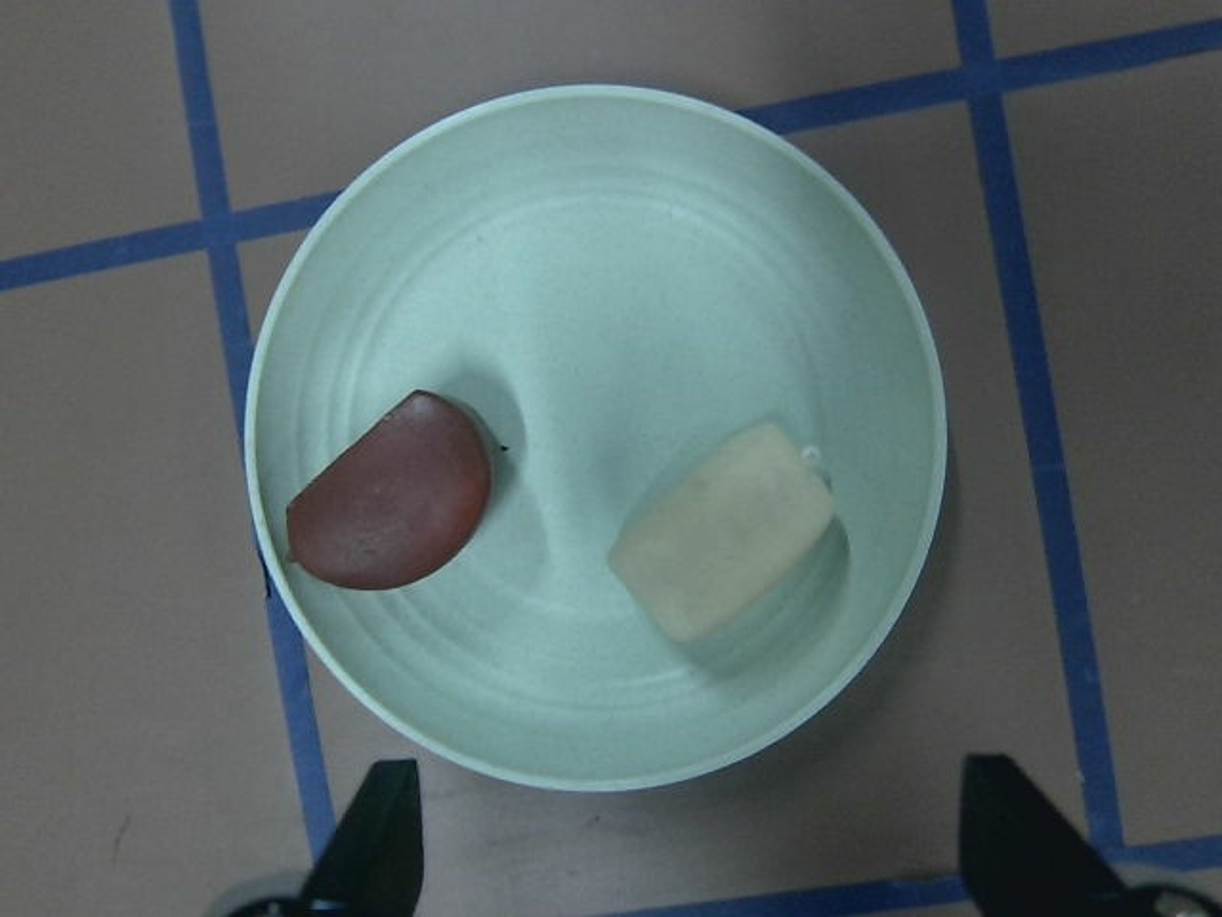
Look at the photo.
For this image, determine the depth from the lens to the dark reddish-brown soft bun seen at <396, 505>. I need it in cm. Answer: 24.0 cm
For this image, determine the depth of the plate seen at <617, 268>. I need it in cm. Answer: 26.9 cm
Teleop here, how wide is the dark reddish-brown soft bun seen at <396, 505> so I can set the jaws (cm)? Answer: 4.1 cm
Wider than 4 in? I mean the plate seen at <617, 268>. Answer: Yes
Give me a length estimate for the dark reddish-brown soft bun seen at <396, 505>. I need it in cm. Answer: 5.9 cm
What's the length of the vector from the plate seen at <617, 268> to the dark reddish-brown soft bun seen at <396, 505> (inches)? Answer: 3.8 in
